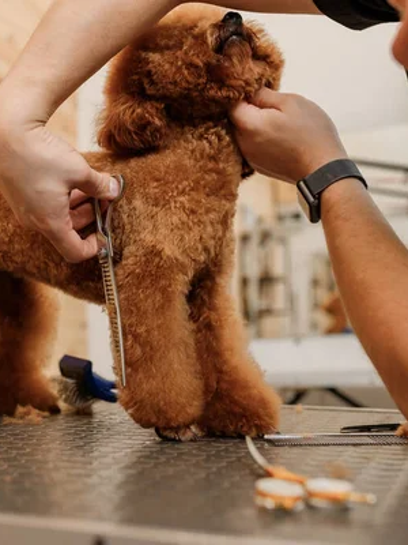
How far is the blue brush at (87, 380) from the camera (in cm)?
107.4
